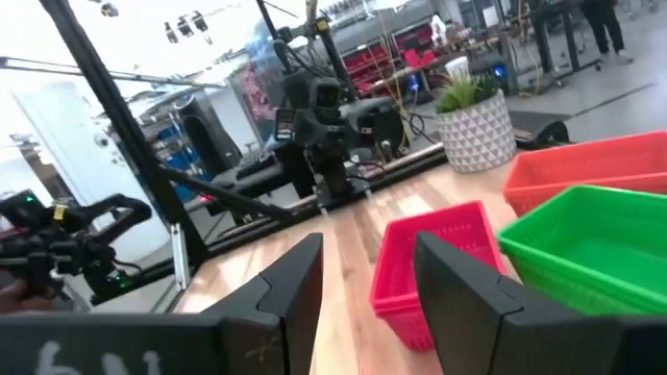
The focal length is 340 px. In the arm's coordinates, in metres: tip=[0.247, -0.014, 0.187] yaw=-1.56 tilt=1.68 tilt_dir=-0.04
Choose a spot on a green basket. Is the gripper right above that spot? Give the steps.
Green basket: pixel (585, 248)
Where the gripper would land: below the image
Gap right in the image ~ 0.192 m
Gap up in the image ~ 0.222 m
Image right, in the arm's axes = (cos(yaw), sin(yaw)) = (cos(-1.56), sin(-1.56)) = (0.011, -1.000)
Image up, in the arm's axes = (-sin(yaw), cos(yaw)) = (1.000, 0.011)
Move = gap right * image right + gap up * image up = 0.192 * (0.011, -1.000) + 0.222 * (1.000, 0.011) = (0.224, -0.190) m
Goal = tip + move = (0.247, -0.014) + (0.224, -0.190) = (0.471, -0.204) m
Distance to move = sqrt(0.224**2 + (-0.190)**2) = 0.294 m
Lined up (within 0.02 m)? 0.294 >= 0.02, so no
